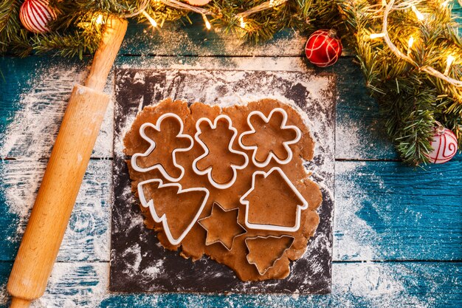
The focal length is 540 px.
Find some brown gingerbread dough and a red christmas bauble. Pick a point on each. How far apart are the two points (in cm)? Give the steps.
Brown gingerbread dough: at (235, 190), depth ≈ 73.7 cm
Red christmas bauble: at (323, 48), depth ≈ 70.0 cm
Difference in the image plane ≈ 22.1 cm
Depth difference = 73.7 - 70.0 = 3.7 cm
Distance = √(difference in the image plane² + depth difference²) = √(22.1² + 3.7²) = 22.4 cm
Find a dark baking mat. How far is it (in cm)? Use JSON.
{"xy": [223, 91], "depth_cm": 74.4}
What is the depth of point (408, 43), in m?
0.69
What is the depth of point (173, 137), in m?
0.73
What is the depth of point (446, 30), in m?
0.69
